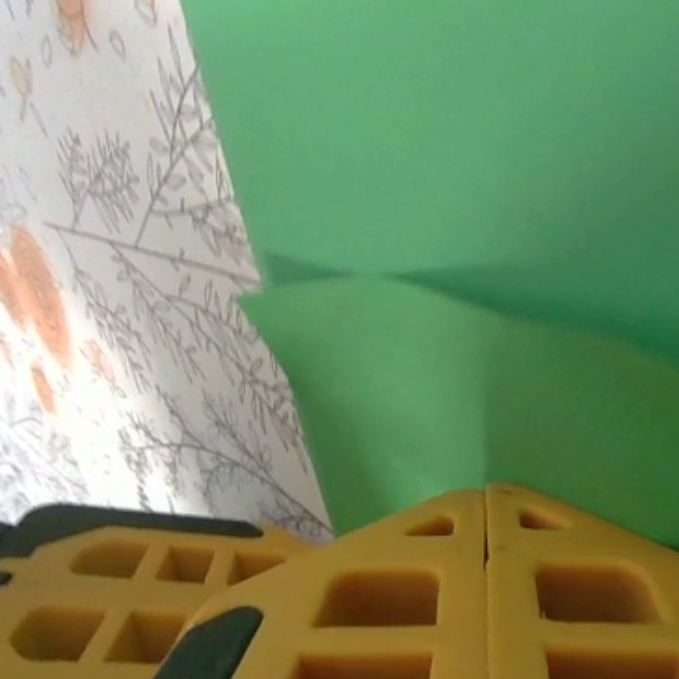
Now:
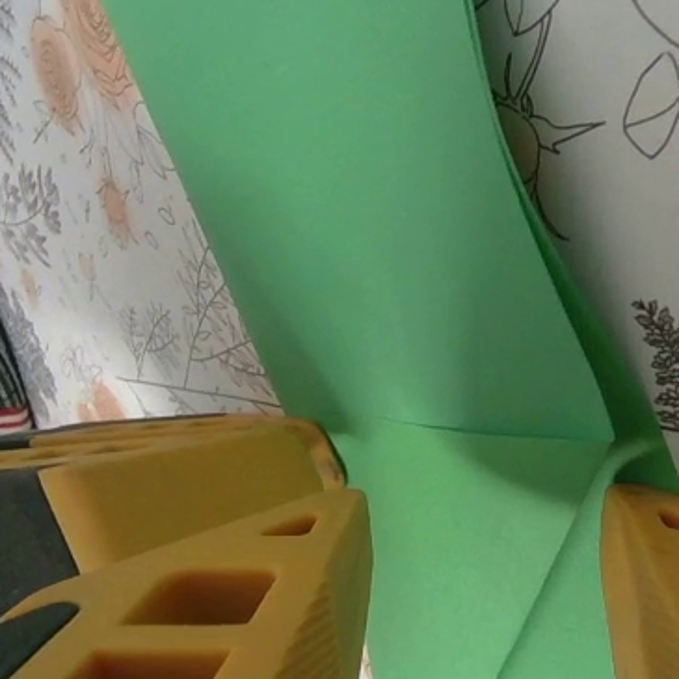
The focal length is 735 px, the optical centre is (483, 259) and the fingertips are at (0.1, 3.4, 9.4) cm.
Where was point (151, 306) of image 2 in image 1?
[104, 135]
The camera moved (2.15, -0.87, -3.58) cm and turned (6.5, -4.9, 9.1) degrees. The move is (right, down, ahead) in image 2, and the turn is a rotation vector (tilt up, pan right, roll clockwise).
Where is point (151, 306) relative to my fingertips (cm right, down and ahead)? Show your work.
Match in image 1: (104, 135)
Lens distortion: small
With the camera's turn undone = (104, 135) rotated by (-6.5, 4.9, -9.1) degrees = (175, 276)
Shift in y = 276 - 306 = -30 px
Pixels from centre = 276 - 259 = 17 px
Depth = (focal length × move down - pixels from centre × move ahead) / shift = (735 × (-0.87) - 17 × (-3.58)) / (-30) = (-639.45 - (-60.86)) / (-30) = -578.59 / (-30) = 19.3 cm
Right of the camera = (x - centre x) × depth / focal length = (151 - 483) × 19.3 / 735 = -8.7 cm
Down from the camera = (y - centre y) × depth / focal length = (306 - 259) × 19.3 / 735 = 1.2 cm
Offset = (right, down, depth) - fingertips = (-8.7, 1.2, 19.3) - (0.1, 3.4, 9.4) = (-8.8, -2.2, 9.9) cm
Between the fingers? no
